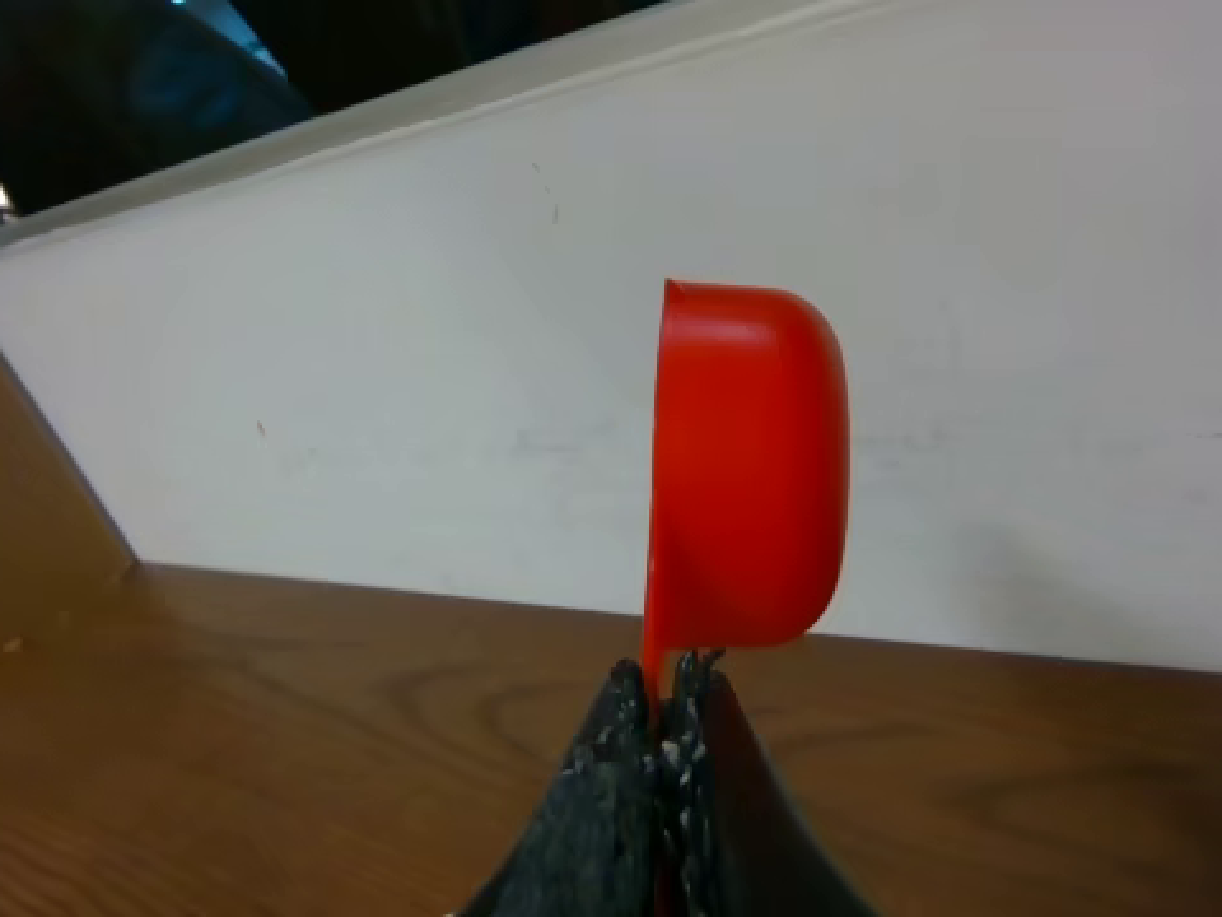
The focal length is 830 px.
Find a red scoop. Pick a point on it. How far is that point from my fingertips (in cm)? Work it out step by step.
Where the fingertips would meet: pixel (644, 758), depth ≈ 9.5 cm
Red scoop: pixel (747, 513), depth ≈ 9.3 cm
Ahead = object depth − fingertip depth = 9.3 − 9.5 = -0.2 cm
Right of the fingertips ≈ 1.1 cm
Down from the fingertips ≈ -2.8 cm
Straight-line distance = √(ahead² + right² + down²) = √((-0.2)² + 1.1² + (-2.8)²) = 3.0 cm
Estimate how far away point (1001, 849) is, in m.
0.38
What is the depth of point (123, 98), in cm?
70.9
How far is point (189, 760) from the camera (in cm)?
60.4
